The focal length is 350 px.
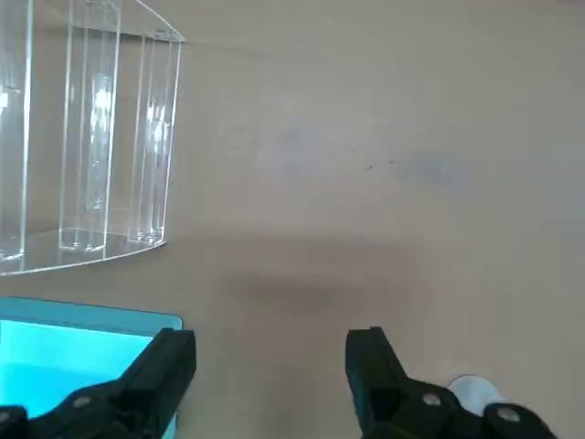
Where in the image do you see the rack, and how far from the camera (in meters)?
(90, 137), 0.547 meters

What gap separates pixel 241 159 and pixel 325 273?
0.743 ft

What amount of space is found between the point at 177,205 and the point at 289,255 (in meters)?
0.20

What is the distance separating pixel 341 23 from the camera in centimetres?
52.5

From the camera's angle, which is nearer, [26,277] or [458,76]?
[458,76]

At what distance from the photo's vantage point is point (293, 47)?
529mm

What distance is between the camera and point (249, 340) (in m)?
0.59

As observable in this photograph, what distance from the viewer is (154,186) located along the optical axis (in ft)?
1.83

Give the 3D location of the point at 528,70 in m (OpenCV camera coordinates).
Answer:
(0.355, -0.232, 0.533)

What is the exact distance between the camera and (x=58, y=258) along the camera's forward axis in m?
0.45

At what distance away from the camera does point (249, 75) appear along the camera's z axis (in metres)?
0.54

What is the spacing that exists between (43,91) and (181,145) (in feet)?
0.74

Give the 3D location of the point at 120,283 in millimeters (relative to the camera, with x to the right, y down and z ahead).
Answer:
(-288, 98, 579)

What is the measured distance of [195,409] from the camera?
23.96 inches

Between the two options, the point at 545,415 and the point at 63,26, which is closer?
the point at 63,26

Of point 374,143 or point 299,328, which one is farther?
point 299,328

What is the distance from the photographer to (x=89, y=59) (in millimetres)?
531

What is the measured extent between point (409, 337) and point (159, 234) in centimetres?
44.6
